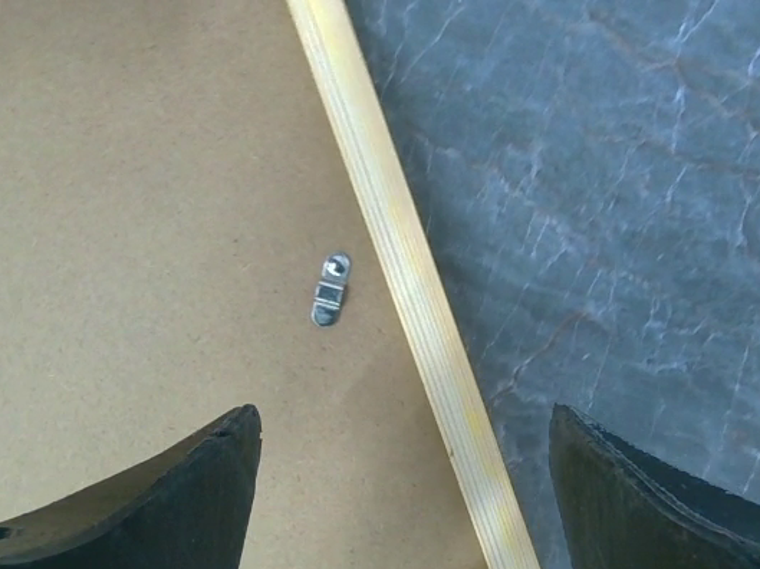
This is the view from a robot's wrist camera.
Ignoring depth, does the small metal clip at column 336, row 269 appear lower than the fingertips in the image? no
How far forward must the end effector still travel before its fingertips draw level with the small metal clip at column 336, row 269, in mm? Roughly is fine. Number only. 61
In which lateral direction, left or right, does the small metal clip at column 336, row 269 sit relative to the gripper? left
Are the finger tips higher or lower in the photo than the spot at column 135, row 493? higher
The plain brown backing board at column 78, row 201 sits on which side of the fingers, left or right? left
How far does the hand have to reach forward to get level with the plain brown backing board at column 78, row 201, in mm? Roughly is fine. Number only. 80
